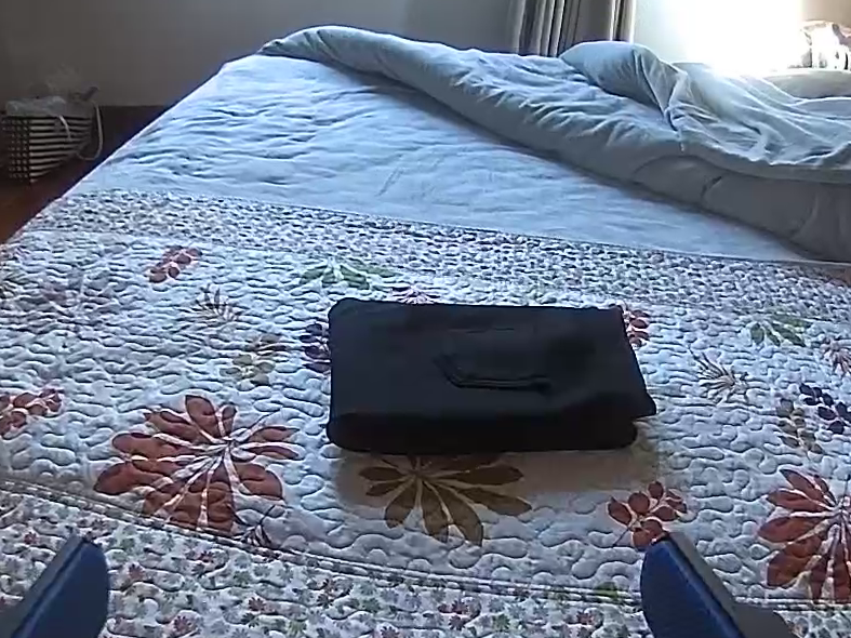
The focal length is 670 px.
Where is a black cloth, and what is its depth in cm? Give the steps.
Pixel: (426, 377)
Endpoints: (331, 375), (644, 385)
Size in pixels = √((644 - 331)² + (385 - 375)²) = 313 px
Real size ≈ 31.0 cm
Distance = focal length × real size / size in pixels = 670 × 31.0 / 313 = 66.4 cm
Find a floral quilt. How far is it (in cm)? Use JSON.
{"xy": [125, 382], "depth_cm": 66.2}
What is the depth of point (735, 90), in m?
1.22
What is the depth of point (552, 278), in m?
0.91
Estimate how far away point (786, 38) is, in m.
1.85
